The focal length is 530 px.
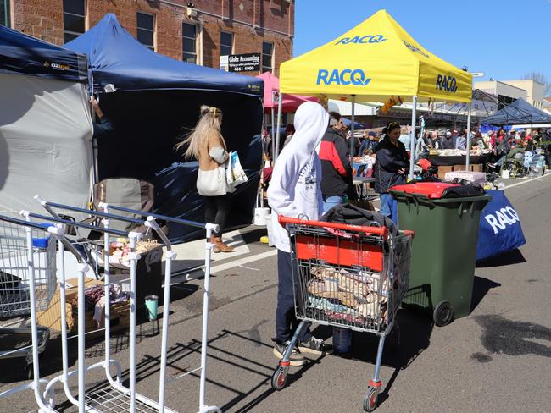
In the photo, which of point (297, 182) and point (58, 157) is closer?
point (297, 182)

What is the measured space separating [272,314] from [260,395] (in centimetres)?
159

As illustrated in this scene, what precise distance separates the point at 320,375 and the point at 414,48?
4969mm

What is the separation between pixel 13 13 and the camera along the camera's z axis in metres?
15.2

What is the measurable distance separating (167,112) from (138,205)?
2331 millimetres

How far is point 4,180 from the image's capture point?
6.19 m

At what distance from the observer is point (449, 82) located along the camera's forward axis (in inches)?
300

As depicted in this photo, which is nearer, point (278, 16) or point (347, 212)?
point (347, 212)

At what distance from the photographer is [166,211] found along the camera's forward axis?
8.17m

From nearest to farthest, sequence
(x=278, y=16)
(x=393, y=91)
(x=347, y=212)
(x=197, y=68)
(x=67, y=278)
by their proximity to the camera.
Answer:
(x=347, y=212) → (x=67, y=278) → (x=393, y=91) → (x=197, y=68) → (x=278, y=16)

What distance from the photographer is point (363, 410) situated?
339 centimetres

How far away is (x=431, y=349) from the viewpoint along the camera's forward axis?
14.3 feet

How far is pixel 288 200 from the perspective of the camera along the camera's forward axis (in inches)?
145

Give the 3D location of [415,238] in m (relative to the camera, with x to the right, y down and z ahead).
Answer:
(1.30, 0.30, 4.88)

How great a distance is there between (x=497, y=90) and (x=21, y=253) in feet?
193

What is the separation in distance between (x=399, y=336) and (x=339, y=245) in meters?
1.26

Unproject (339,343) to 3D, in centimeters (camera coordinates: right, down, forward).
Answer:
(51, 108, 415)

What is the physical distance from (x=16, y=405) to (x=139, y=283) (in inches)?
67.9

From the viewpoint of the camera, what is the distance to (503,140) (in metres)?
22.0

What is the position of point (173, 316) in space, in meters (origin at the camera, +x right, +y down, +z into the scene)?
(-0.98, 1.05, 5.02)

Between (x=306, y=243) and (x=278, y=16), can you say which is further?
(x=278, y=16)

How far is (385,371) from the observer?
3.94 meters

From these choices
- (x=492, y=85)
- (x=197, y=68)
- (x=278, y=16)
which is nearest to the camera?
(x=197, y=68)
